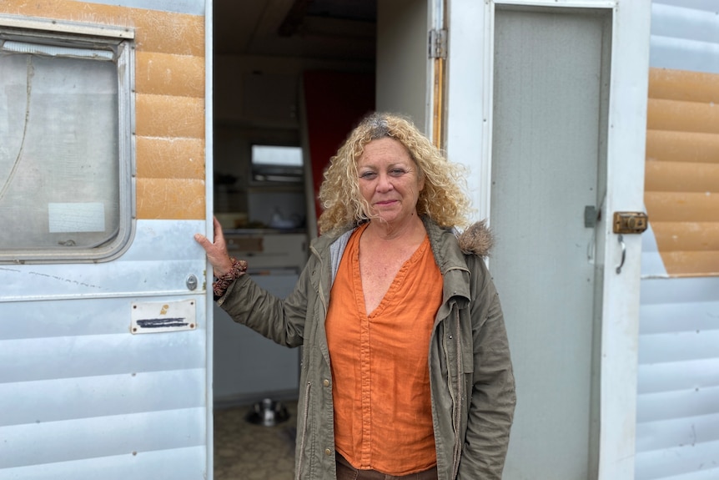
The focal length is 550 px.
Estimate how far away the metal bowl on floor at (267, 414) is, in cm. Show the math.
Endpoints: (248, 411), (289, 417)
Real size ≈ 30.6 cm
Apparent size = √((289 - 248)² + (417 - 411)²) = 41 px
Depth = focal length · real size / apparent size = 550 · 30.6 / 41 = 410.5 cm
